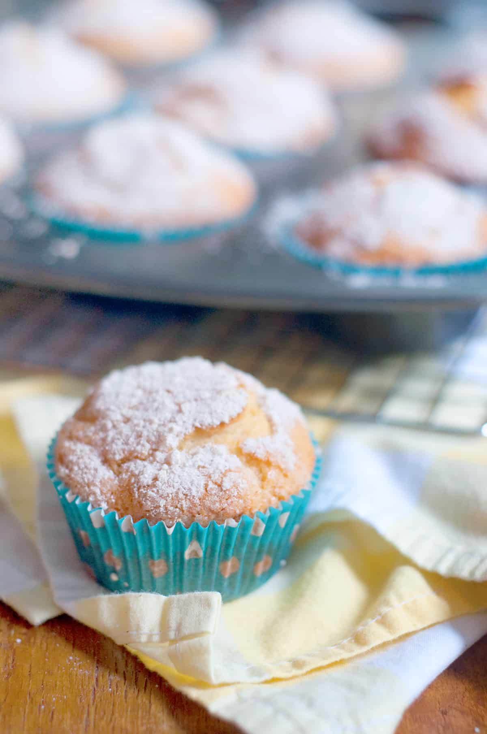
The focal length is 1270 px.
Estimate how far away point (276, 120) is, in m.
0.547
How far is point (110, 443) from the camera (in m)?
0.324
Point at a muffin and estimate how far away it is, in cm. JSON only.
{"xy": [184, 479], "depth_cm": 31.1}
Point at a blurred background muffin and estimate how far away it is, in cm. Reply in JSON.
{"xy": [145, 177], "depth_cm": 46.5}
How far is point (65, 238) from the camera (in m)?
0.442
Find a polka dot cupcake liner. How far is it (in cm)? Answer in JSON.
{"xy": [183, 546], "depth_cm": 31.3}
